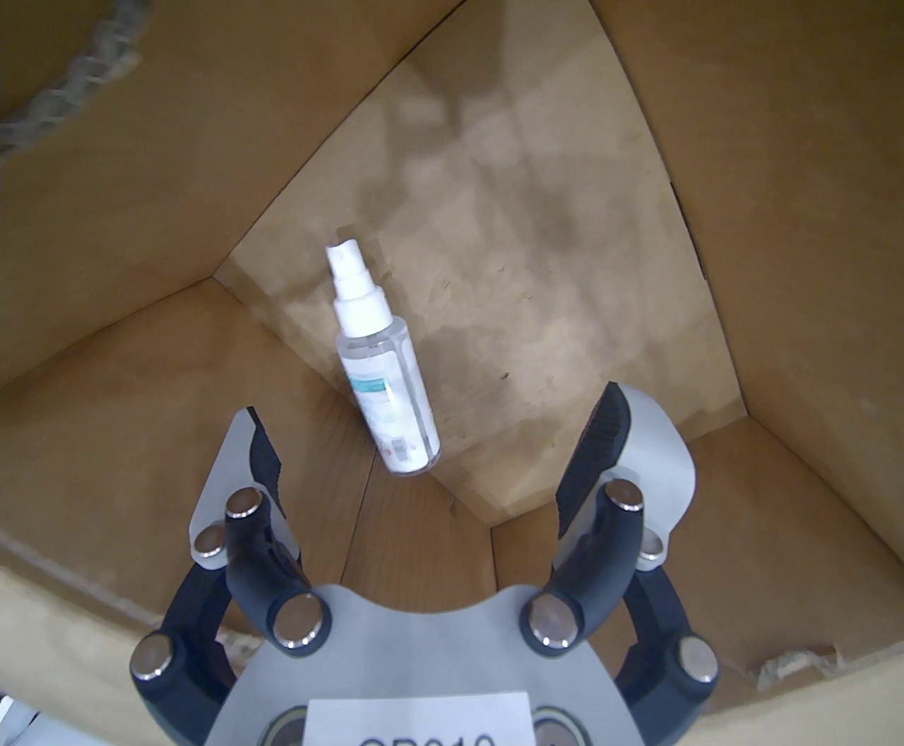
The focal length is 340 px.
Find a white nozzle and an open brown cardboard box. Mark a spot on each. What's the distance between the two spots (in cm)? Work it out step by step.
White nozzle: pixel (363, 309), depth ≈ 17.3 cm
Open brown cardboard box: pixel (142, 176), depth ≈ 7.8 cm
Gap across the image ≈ 3.7 cm
Depth gap = 17.3 - 7.8 = 9.5 cm
Total distance = √(gap across the image² + depth gap²) = √(3.7² + 9.5²) = 10.2 cm
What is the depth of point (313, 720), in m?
0.053
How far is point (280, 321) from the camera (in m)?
0.208
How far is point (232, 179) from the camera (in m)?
0.116
